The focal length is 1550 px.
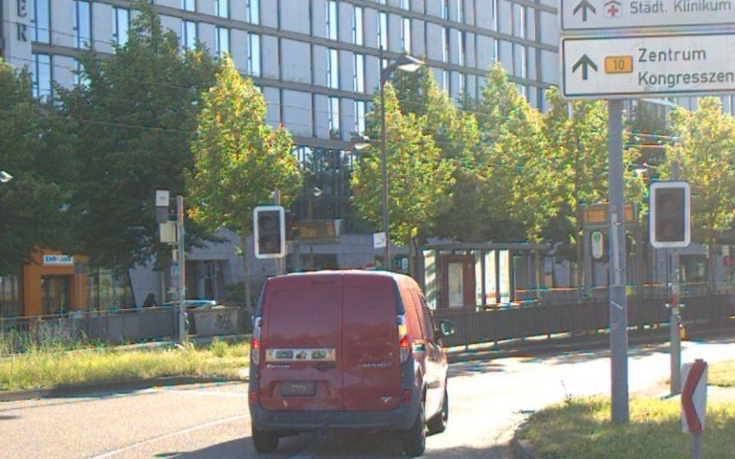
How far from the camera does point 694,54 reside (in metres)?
17.6

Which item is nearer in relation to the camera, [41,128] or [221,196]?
[221,196]

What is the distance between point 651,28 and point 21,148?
39193mm

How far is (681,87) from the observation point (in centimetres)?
1761

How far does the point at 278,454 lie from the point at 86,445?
2302mm

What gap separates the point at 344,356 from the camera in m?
14.7

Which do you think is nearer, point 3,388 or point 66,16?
point 3,388

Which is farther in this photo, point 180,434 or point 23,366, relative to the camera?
point 23,366

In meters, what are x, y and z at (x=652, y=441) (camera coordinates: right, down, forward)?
(2.61, 1.85, 14.23)

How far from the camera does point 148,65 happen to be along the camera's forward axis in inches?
2417

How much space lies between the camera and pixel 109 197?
60872mm

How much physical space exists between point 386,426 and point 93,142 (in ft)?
161

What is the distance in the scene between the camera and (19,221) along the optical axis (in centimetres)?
5614

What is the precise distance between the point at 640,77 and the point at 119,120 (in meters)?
45.2

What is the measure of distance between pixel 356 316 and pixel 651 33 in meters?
5.25

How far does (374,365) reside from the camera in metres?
14.6

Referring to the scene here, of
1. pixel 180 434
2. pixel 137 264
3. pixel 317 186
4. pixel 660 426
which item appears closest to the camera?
pixel 660 426

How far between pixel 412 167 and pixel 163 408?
35731 millimetres

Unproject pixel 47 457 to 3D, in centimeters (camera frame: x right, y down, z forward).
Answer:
(-315, 213, 1501)

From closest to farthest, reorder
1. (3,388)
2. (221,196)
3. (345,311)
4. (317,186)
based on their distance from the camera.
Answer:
(345,311) → (3,388) → (221,196) → (317,186)

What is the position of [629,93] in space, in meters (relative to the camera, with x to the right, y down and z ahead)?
(2.94, -1.46, 17.63)

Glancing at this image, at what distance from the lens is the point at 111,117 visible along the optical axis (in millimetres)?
60505

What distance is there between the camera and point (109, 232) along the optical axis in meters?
62.3
